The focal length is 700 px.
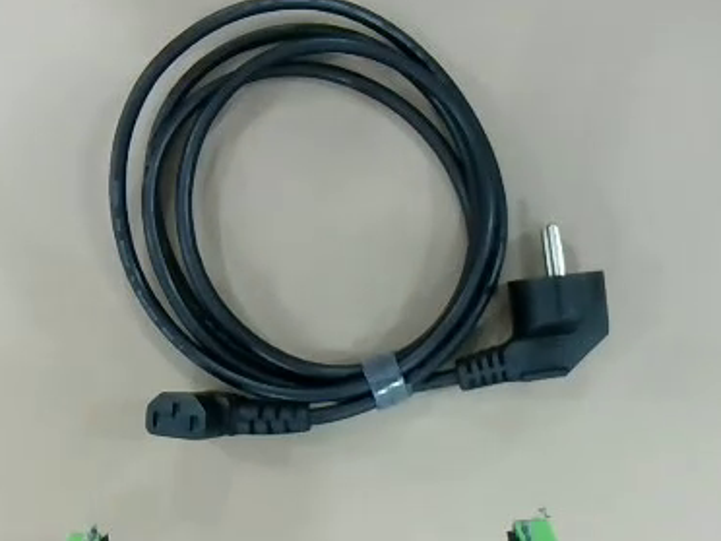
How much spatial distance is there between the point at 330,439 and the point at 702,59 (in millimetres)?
232

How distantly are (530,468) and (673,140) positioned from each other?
0.15 m

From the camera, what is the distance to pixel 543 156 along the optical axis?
276 mm

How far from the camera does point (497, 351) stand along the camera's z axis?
0.26m

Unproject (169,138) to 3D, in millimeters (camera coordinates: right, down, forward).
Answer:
(-73, -52, 262)

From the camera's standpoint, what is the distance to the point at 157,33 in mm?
270

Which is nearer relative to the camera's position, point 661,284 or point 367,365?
point 367,365

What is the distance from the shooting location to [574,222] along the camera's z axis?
27.6 centimetres

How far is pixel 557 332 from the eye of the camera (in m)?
0.25

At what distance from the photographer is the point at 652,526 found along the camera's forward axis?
27.6cm

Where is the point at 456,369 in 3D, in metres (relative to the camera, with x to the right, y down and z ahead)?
(0.036, 0.037, 0.261)

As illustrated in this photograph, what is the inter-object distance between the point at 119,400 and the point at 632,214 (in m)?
0.22

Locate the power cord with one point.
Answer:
(314, 220)

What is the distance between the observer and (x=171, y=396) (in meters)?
0.26

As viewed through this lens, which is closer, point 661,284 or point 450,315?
point 450,315

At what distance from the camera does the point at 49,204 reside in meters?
0.27

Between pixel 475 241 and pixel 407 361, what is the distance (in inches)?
2.05
